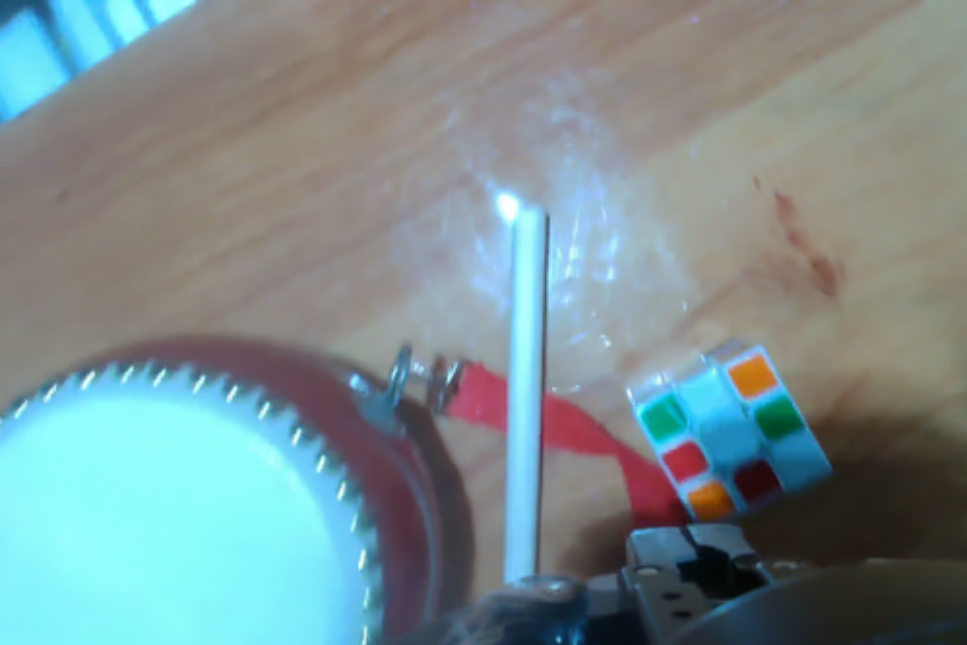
1. If the robot exchanged the positions of the small multicoloured cube at <735, 444> and the drumstick, would the small multicoloured cube at <735, 444> appear on the right or left of the drumstick?
left
2. If the small multicoloured cube at <735, 444> were pushed straight toward the drumstick, which way would it move from the camera's view, right or left?
left
